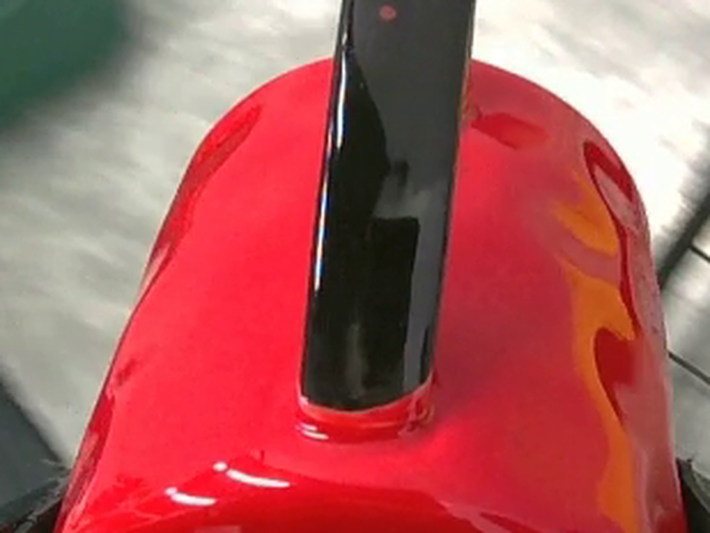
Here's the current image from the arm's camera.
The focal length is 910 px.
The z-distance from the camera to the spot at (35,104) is 53.8 centimetres.
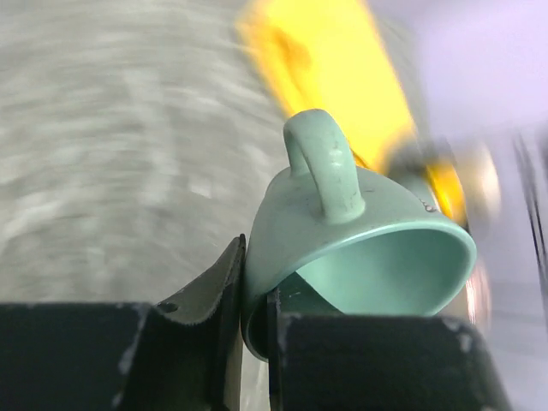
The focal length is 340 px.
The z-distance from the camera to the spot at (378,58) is 55.9 centimetres.
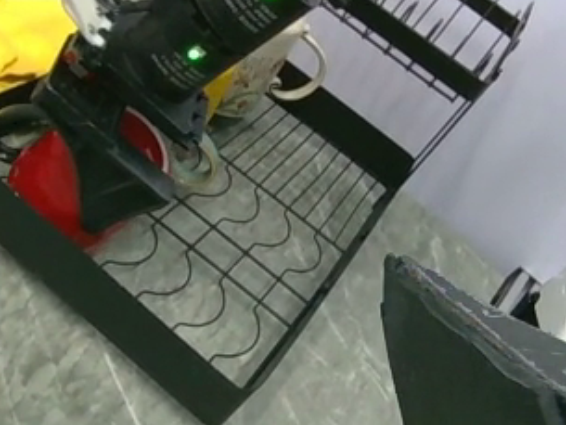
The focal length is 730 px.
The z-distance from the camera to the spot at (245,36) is 37.9 centimetres.
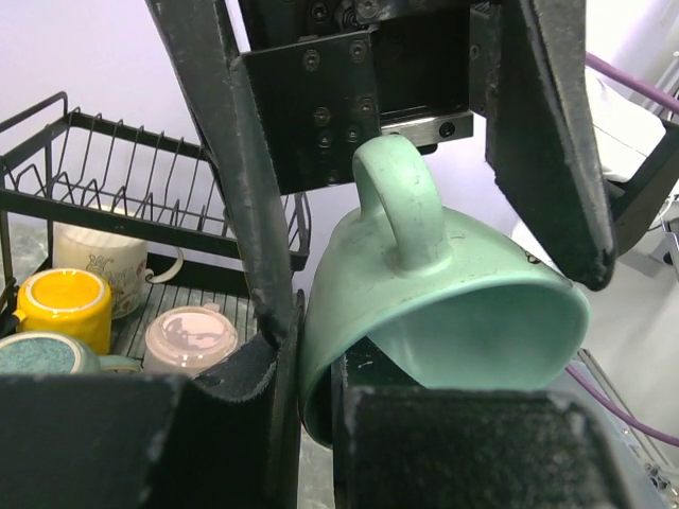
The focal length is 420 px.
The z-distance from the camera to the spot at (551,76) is 9.1 centimetres.
